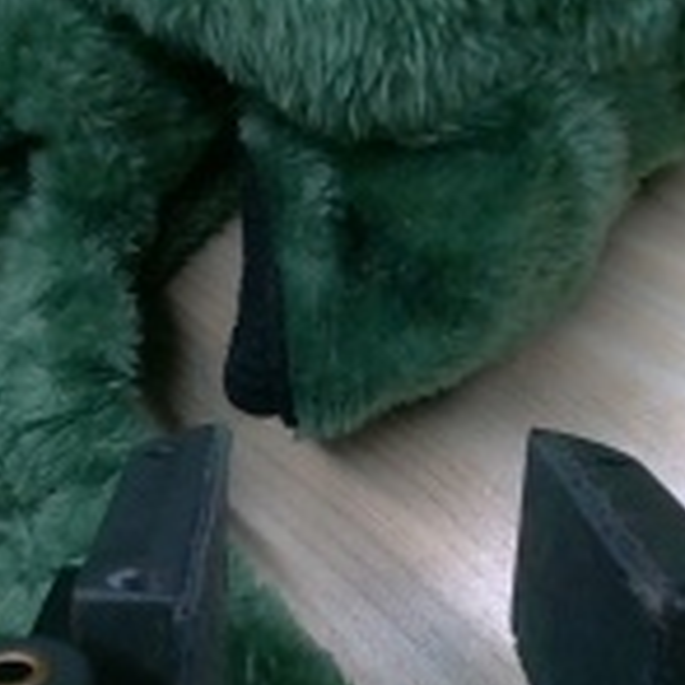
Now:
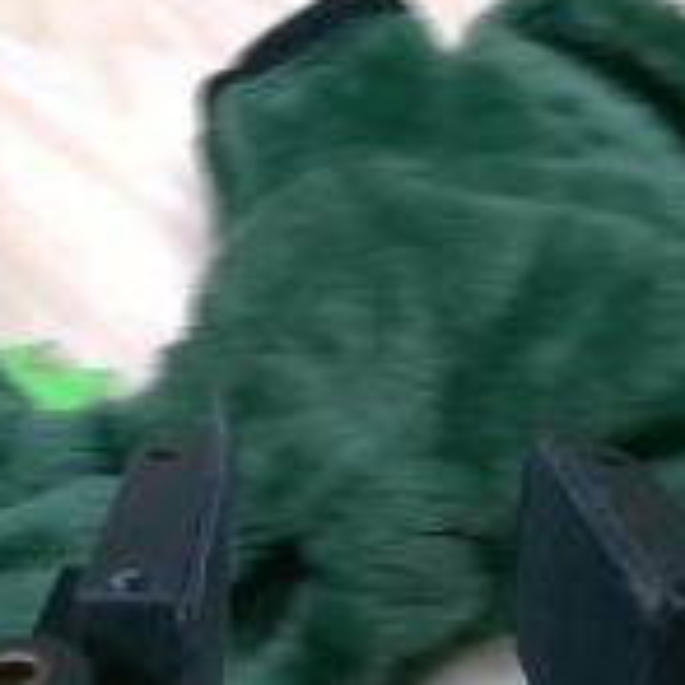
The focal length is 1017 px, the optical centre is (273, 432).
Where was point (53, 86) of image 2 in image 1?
out of view
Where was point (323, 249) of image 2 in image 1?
out of view
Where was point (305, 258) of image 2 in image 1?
out of view
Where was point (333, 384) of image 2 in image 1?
out of view
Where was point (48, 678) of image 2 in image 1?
on the gripper
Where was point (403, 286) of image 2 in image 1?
out of view
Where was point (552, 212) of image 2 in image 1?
out of view
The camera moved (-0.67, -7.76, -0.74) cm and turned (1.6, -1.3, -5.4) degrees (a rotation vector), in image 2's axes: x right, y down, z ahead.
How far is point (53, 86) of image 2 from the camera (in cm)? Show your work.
Match in image 1: out of view, so can't triangulate
Depth: about 26.0 cm
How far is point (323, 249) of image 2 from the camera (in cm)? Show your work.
Match in image 1: out of view, so can't triangulate
Depth: about 15.8 cm
